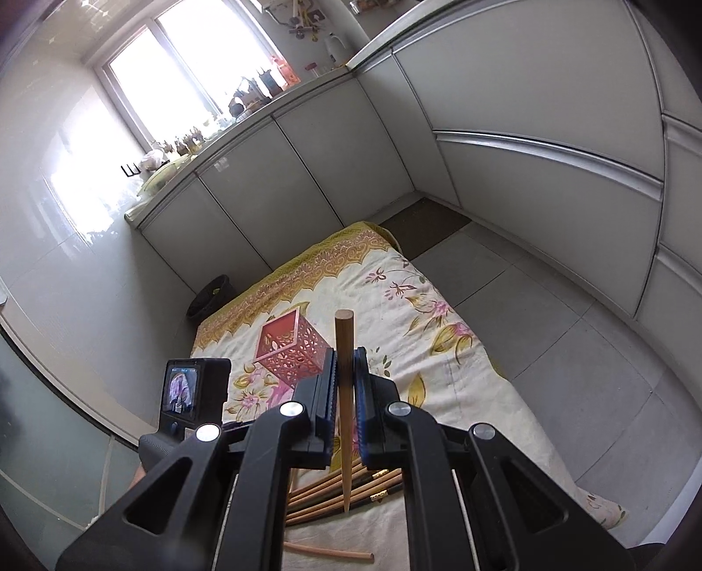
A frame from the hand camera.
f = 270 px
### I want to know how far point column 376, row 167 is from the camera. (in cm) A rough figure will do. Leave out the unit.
114

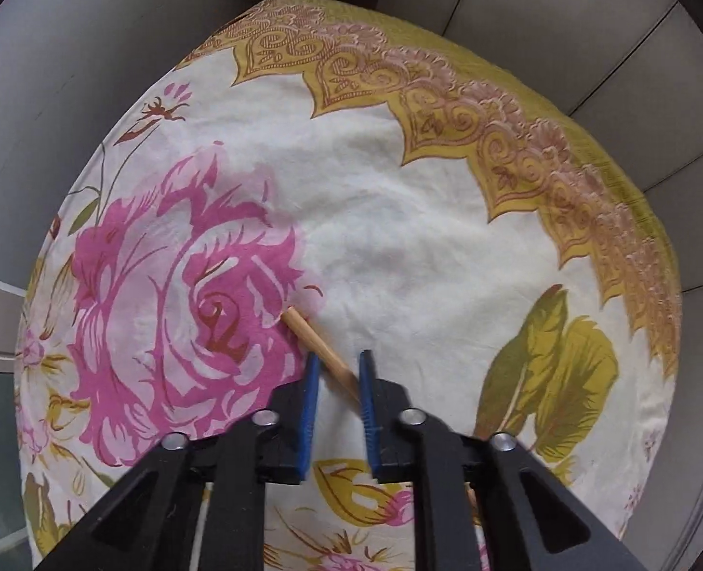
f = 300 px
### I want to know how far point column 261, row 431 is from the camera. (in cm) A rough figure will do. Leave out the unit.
7

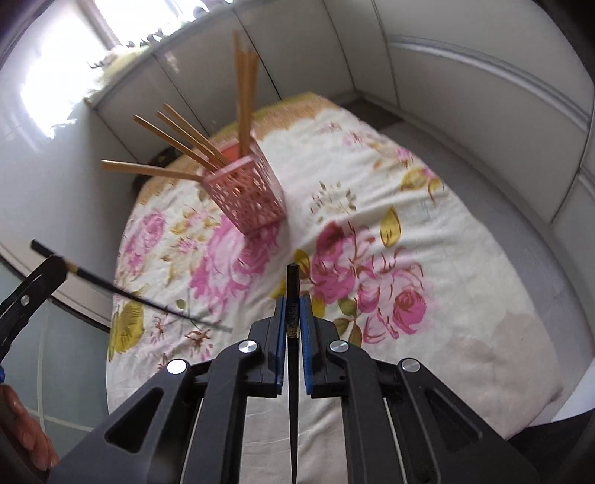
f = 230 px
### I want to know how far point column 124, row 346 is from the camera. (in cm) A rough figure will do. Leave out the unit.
28

